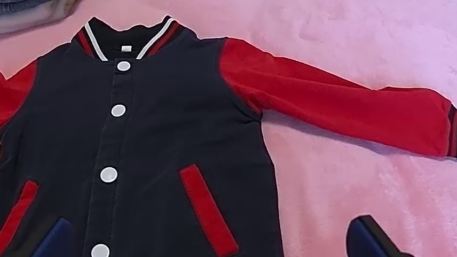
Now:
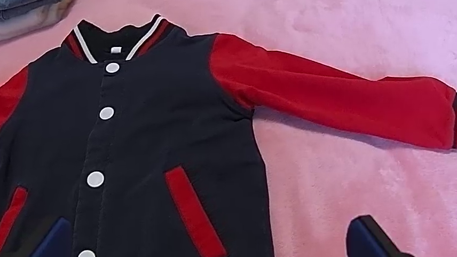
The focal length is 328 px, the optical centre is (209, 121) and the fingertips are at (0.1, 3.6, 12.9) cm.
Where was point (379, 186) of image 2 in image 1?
[379, 190]
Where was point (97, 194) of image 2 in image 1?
[110, 189]
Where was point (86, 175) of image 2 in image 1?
[99, 170]
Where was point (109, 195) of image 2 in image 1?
[122, 191]
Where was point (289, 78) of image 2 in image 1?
[296, 85]
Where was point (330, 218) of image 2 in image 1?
[334, 219]
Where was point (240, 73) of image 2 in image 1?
[250, 77]
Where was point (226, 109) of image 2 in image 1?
[237, 112]
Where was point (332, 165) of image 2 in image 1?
[335, 169]
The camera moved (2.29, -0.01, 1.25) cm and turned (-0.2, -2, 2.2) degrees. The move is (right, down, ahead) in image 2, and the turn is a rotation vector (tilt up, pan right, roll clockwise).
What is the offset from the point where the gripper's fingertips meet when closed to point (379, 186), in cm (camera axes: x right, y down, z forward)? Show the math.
Same point in image 1: (379, 190)
Lens distortion: too large to triangulate
Depth ≈ 26.8 cm
Right of the camera ≈ 15.7 cm
Down from the camera ≈ 5.9 cm
Offset = (right, down, depth) - fingertips = (15.7, 5.9, 26.8) - (0.1, 3.6, 12.9) = (15.6, 2.3, 13.9) cm
Between the fingers? no
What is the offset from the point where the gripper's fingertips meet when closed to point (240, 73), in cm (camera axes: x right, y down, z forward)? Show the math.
Same point in image 1: (250, 77)
Lens distortion: small
With the camera's turn undone = (250, 77) rotated by (0.2, 2, -2.2) degrees = (260, 74)
Parallax in x = 260 - 240 = 20 px
Pixels from centre = 260 - 209 = 51 px
Depth = (focal length × move right - pixels from centre × move ahead) / parallax = (328 × 2.29 - 51 × 1.25) / 20 = (751.12 - 63.75) / 20 = 687.37 / 20 = 34.4 cm
Right of the camera = (x - centre x) × depth / focal length = (240 - 209) × 34.4 / 328 = 3.3 cm
Down from the camera = (y - centre y) × depth / focal length = (73 - 121) × 34.4 / 328 = -5.0 cm
Offset = (right, down, depth) - fingertips = (3.3, -5.0, 34.4) - (0.1, 3.6, 12.9) = (3.2, -8.6, 21.5) cm
Between the fingers? no
